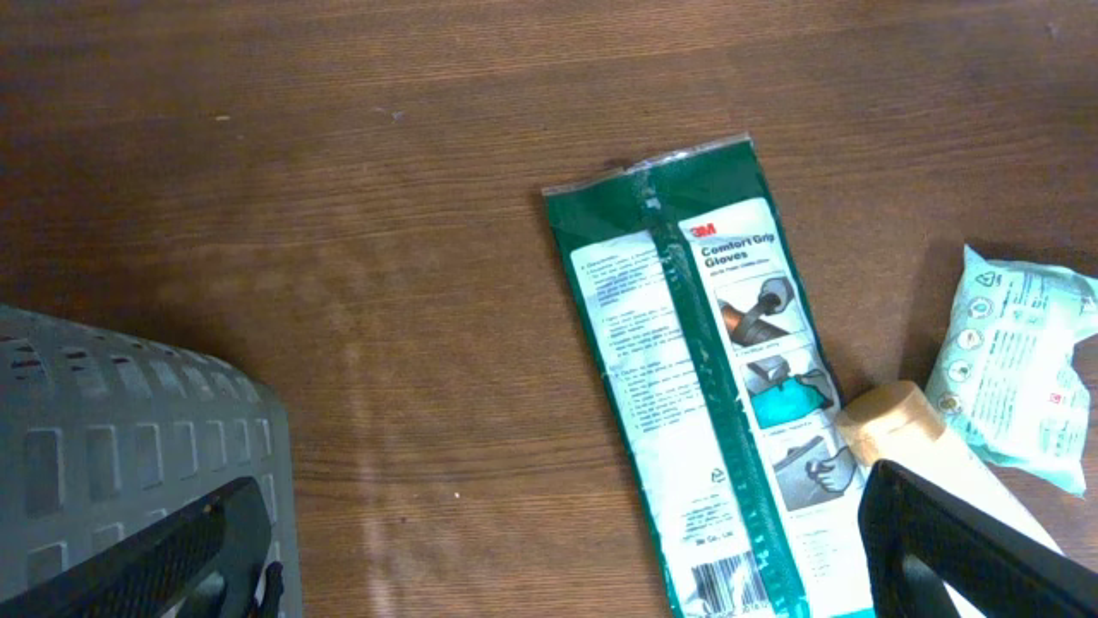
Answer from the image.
Q: Wider than 7 centimetres? I mean the tan cap at (x=889, y=419).
A: no
Q: Is it the grey slotted bin at (x=139, y=421) or the packet at (x=688, y=292) that's farther from the camera? Use a full sentence.
A: Between the packet at (x=688, y=292) and the grey slotted bin at (x=139, y=421), the one that lies farther from the camera is the packet.
